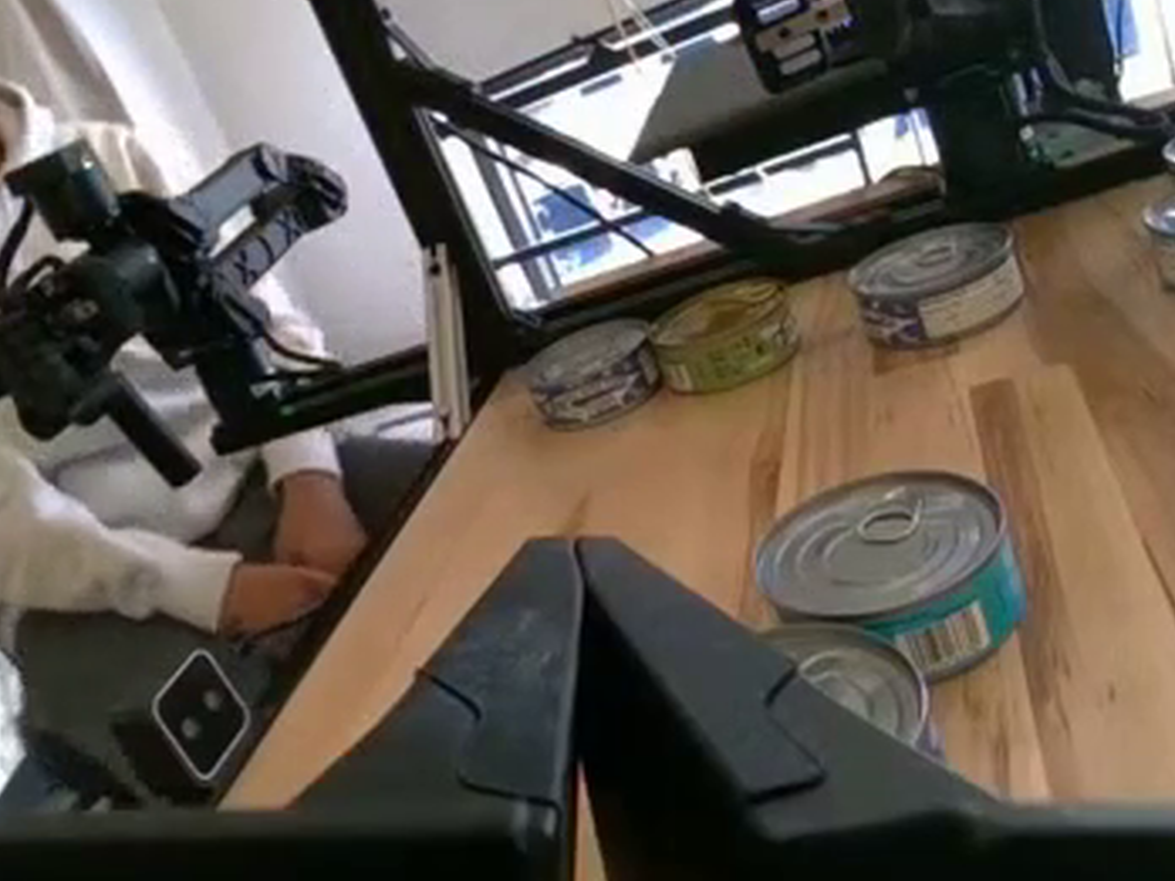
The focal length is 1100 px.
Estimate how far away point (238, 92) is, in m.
3.056
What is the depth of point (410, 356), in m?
0.898
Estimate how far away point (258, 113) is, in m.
3.069
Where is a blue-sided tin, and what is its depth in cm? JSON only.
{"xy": [889, 555], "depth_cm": 36.5}
